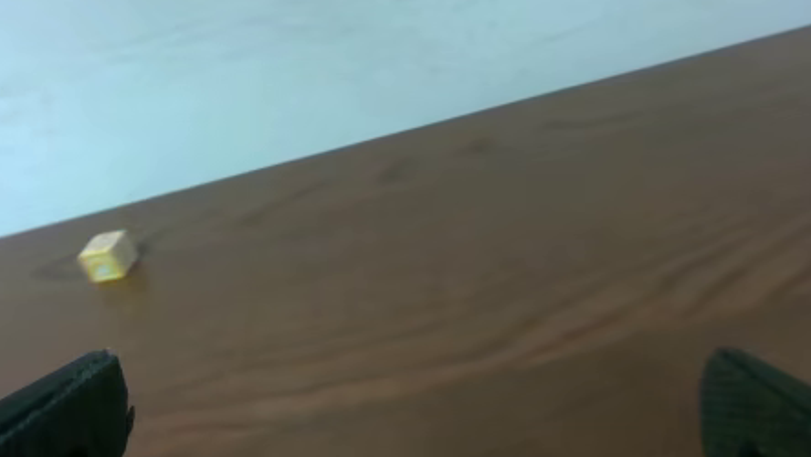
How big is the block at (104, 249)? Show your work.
Real size ≈ 4.3 cm
Endpoints: (97, 234), (118, 277)
Apparent size = √((118 - 97)² + (277 - 234)²) = 48 px
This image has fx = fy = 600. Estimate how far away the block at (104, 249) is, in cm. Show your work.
Distance = focal length · real size / apparent size = 600 · 4.3 / 48 = 53.8 cm
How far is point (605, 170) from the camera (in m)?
0.473
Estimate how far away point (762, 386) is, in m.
0.078
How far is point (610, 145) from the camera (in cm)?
50.6
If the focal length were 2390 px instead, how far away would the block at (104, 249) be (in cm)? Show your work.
Distance = focal length · real size / apparent size = 2390 · 4.3 / 48 = 214.1 cm
